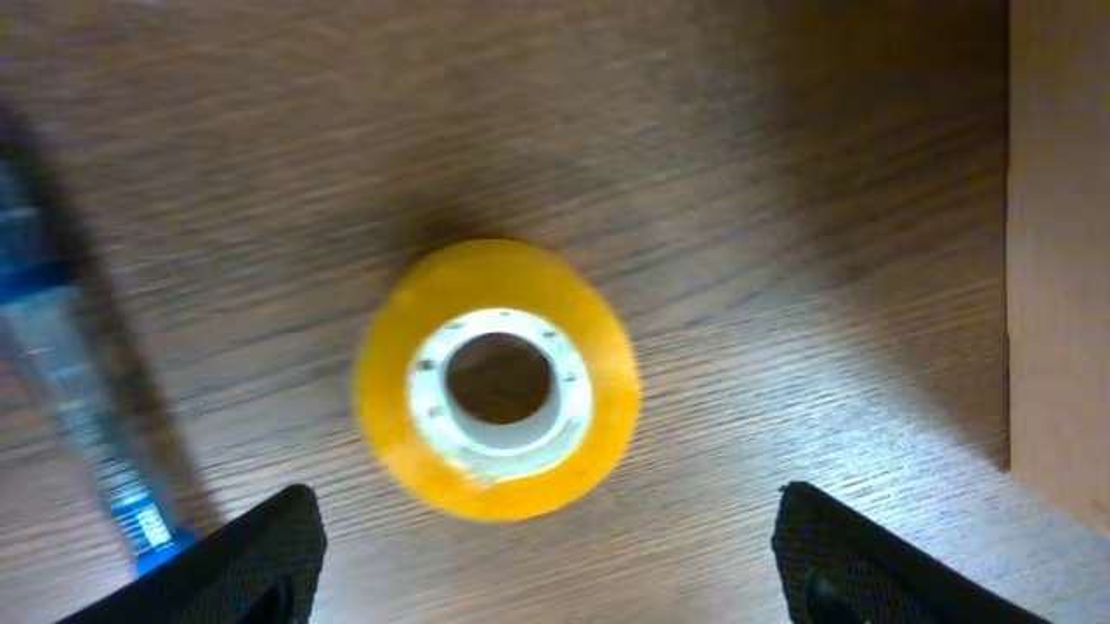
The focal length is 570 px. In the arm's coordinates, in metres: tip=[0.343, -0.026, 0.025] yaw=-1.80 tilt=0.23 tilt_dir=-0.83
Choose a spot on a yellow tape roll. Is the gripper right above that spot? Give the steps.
Yellow tape roll: at (498, 382)
Where the gripper would land: (539, 458)
Error right in the picture ≈ -0.007 m
Error up in the picture ≈ 0.010 m
Picture right, in the arm's axes = (cos(yaw), sin(yaw)) = (cos(-1.80), sin(-1.80)) = (-0.227, -0.974)
Picture up, in the arm's axes = (-sin(yaw), cos(yaw)) = (0.974, -0.227)
Move = error right × picture right + error up × picture up = -0.007 × (-0.227, -0.974) + 0.010 × (0.974, -0.227) = (0.011, 0.005) m
Goal = tip + move = (0.343, -0.026) + (0.011, 0.005) = (0.354, -0.021) m
Length of the move = √(0.011² + 0.005²) = 0.012 m
Lined up (within 0.02 m)? 0.012 < 0.02, so yes
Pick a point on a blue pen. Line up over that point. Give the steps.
Blue pen: at (78, 408)
Where the gripper would land: (539, 458)
Error right in the picture ≈ -0.087 m
Error up in the picture ≈ 0.013 m
Picture right, in the arm's axes = (cos(yaw), sin(yaw)) = (cos(-1.80), sin(-1.80)) = (-0.227, -0.974)
Picture up, in the arm's axes = (-sin(yaw), cos(yaw)) = (0.974, -0.227)
Move = error right × picture right + error up × picture up = -0.087 × (-0.227, -0.974) + 0.013 × (0.974, -0.227) = (0.032, 0.082) m
Goal = tip + move = (0.343, -0.026) + (0.032, 0.082) = (0.375, 0.056) m
Length of the move = √(0.032² + 0.082²) = 0.088 m
Already lined up (within 0.02 m)? 0.088 ≥ 0.02, so no
